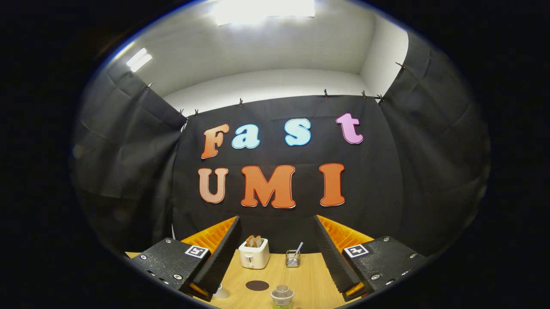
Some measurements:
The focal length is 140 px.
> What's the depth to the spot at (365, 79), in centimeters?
163.2 centimeters, roughly.
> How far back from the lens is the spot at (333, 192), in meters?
0.755 meters.
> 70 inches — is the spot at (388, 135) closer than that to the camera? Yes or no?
yes
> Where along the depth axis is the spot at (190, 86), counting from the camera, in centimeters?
210.3 centimeters or so.
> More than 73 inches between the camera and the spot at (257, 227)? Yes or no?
no
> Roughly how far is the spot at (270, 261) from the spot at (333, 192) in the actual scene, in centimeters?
Straight line: 57.8 centimeters.
